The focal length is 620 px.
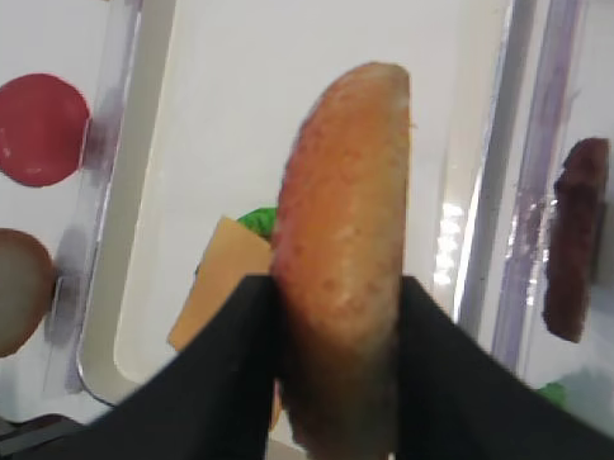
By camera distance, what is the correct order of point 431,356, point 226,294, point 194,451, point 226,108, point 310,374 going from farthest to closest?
point 226,108
point 226,294
point 310,374
point 431,356
point 194,451

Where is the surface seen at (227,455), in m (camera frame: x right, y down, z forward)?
(-0.009, 0.026, 0.076)

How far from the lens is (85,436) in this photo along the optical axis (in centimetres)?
6.9

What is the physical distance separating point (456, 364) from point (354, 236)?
0.086 feet

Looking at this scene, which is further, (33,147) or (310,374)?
(33,147)

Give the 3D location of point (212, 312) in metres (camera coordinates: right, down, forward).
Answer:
(-0.054, 0.047, 0.365)

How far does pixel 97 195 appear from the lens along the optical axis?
47.0 centimetres

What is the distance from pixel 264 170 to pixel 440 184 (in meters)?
0.119

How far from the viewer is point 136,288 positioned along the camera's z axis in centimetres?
46.2

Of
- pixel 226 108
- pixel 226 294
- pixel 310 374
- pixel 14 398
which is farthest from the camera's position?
pixel 14 398

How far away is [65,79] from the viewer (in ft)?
1.622

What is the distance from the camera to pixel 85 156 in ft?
1.536

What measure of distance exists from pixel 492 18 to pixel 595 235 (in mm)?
160

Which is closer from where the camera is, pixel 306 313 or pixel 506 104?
pixel 306 313

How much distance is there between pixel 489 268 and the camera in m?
0.342

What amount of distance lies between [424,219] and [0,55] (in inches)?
15.72

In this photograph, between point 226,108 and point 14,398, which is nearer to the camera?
point 226,108

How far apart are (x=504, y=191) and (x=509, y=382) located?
0.274 metres

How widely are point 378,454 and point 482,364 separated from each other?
0.111ft

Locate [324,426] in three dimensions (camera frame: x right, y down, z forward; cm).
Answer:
(0.3, 3.4, 11.1)

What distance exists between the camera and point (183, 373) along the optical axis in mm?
84

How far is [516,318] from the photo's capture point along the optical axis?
33.5cm

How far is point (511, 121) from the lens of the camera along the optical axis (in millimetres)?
336
